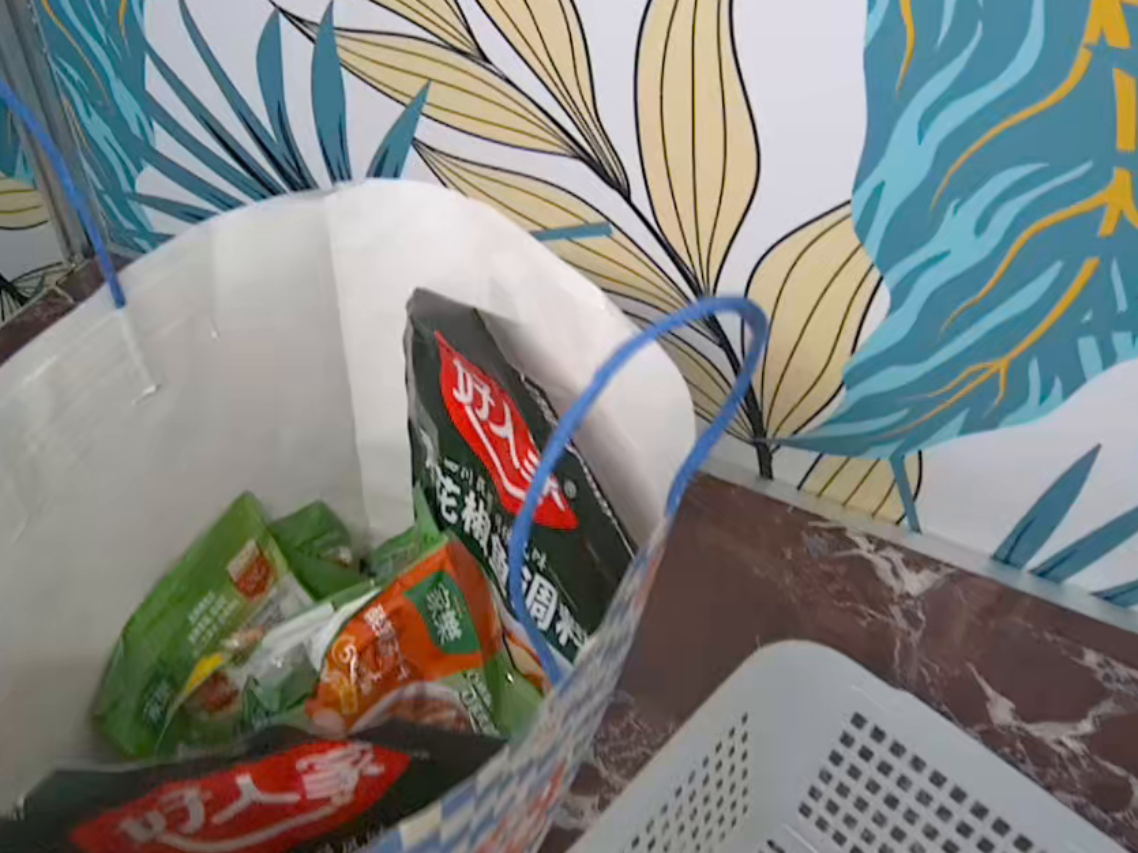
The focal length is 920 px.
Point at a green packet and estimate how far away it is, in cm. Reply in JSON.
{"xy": [231, 592], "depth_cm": 46.2}
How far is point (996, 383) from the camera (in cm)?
58.3
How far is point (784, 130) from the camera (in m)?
0.544
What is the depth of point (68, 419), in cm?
34.8
